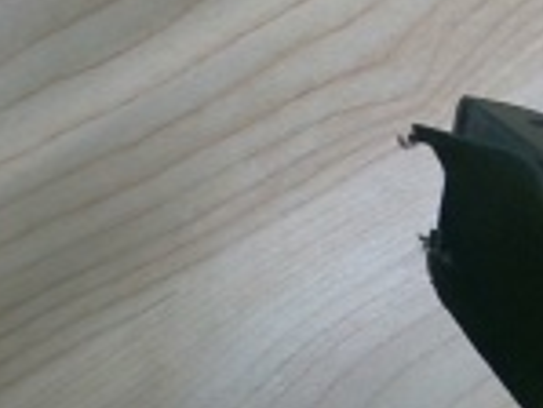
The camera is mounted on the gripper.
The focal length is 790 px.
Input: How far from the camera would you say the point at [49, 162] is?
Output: About 14.9 cm.
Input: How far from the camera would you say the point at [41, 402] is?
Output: About 14.8 cm.
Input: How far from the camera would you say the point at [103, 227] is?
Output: About 15.2 cm.
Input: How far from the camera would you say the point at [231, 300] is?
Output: About 15.8 cm.
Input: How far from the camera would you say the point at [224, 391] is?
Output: About 15.8 cm.
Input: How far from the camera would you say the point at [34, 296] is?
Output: About 14.8 cm.
